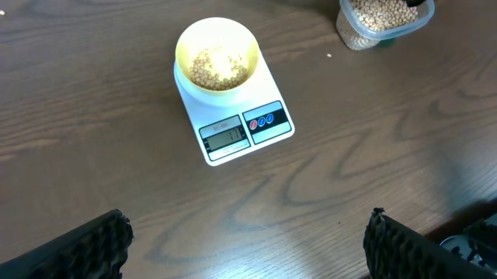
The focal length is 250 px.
What's the left-right and up-down distance between where the gripper is pointing and the pale yellow bowl at (213,32)?
[A] 5.7 centimetres left, 5.1 centimetres down
[B] 5.7 centimetres right, 5.1 centimetres up
[C] 5.7 centimetres right, 5.1 centimetres down
[D] 5.7 centimetres left, 5.1 centimetres up
-> D
How far across, left or right, is the white scale at (237,128) from the jaws?
[A] 2.1 centimetres right
[B] 2.1 centimetres left
-> B
i need the depth for the pale yellow bowl at (213,32)
[A] 38.0 centimetres
[B] 67.6 centimetres
-> A
Range to the white scale at (237,128)?
[A] 78.7 centimetres
[B] 39.7 centimetres
[C] 309.7 centimetres
[D] 156.1 centimetres
-> B
